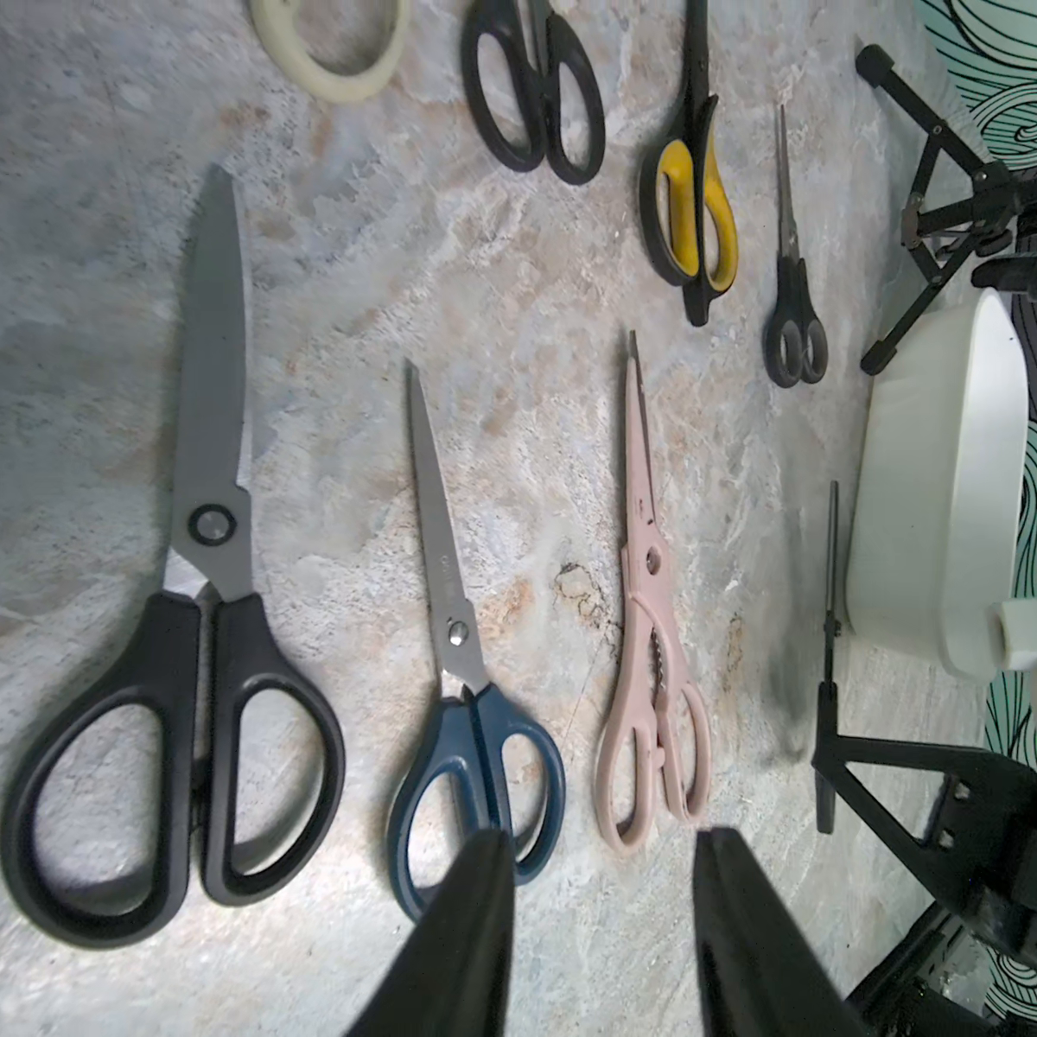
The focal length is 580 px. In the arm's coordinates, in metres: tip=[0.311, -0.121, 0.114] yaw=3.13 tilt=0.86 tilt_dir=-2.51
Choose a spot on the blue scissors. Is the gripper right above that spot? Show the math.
Blue scissors: at (478, 772)
Spot straight below the gripper: (356, 709)
Offset right in the picture ≈ 0.035 m
Offset up in the picture ≈ -0.026 m
Picture right, in the arm's axes = (cos(yaw), sin(yaw)) = (cos(3.13), sin(3.13)) = (-1.000, 0.012)
Picture up, in the arm's axes = (-sin(yaw), cos(yaw)) = (-0.012, -1.000)
Move = offset right * picture right + offset up * picture up = 0.035 * (-1.000, 0.012) + (-0.026) * (-0.012, -1.000) = (-0.035, 0.026) m
Target = tip + move = (0.311, -0.121) + (-0.035, 0.026) = (0.276, -0.095) m
Distance to move = sqrt((-0.035)^2 + 0.026^2) = 0.044 m
Lined up (within 0.02 m)? 0.044 >= 0.02, so no
